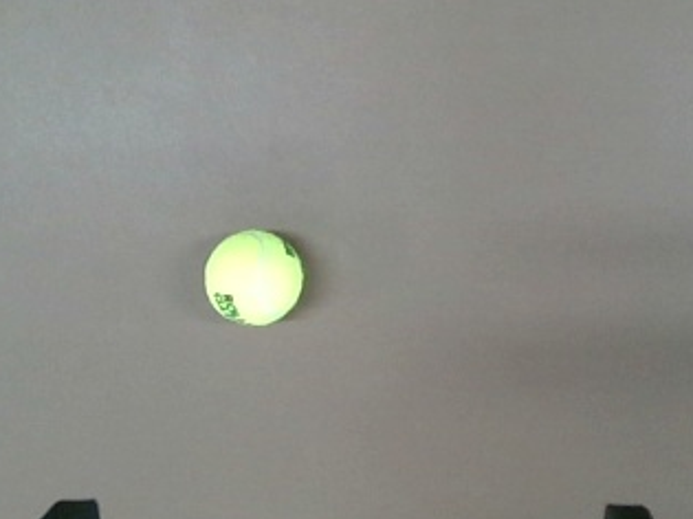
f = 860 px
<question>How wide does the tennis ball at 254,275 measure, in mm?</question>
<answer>Looks like 66 mm.</answer>
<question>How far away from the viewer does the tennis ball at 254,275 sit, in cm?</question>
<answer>58.3 cm or so.</answer>
